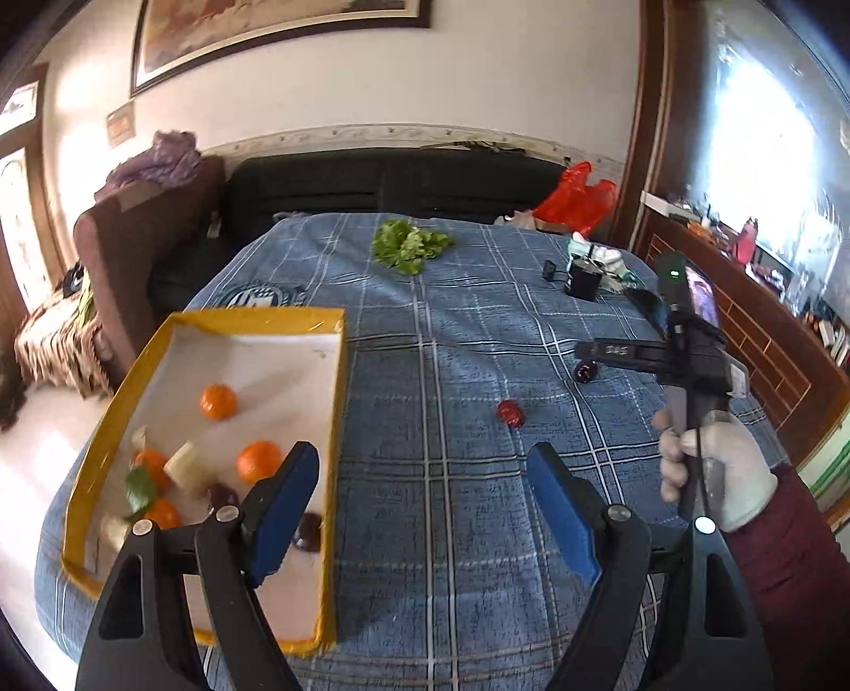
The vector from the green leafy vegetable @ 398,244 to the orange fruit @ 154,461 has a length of 50 centimetres.
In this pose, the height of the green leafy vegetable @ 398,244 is 3 centimetres.
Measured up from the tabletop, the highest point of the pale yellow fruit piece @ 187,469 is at 4 centimetres.
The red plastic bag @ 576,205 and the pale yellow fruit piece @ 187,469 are 137 centimetres apart.
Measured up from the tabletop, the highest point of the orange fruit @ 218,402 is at 3 centimetres.
